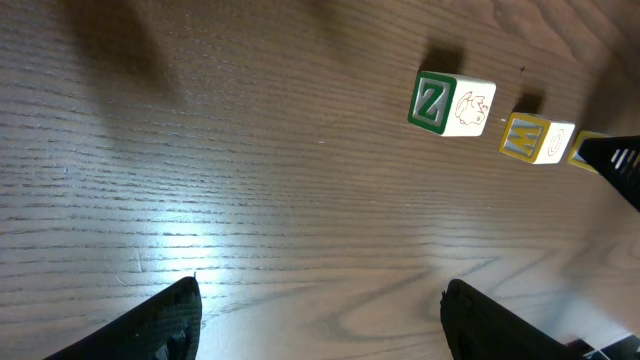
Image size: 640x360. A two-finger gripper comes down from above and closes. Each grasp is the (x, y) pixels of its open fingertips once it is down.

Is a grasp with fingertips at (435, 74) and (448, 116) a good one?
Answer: No

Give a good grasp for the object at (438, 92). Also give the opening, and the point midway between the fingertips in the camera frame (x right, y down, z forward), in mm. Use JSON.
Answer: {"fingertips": [[425, 145], [452, 50]], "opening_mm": 55, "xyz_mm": [67, -47, 189]}

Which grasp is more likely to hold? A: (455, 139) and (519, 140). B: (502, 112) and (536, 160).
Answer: B

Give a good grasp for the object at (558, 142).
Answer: [[516, 168], [549, 100]]

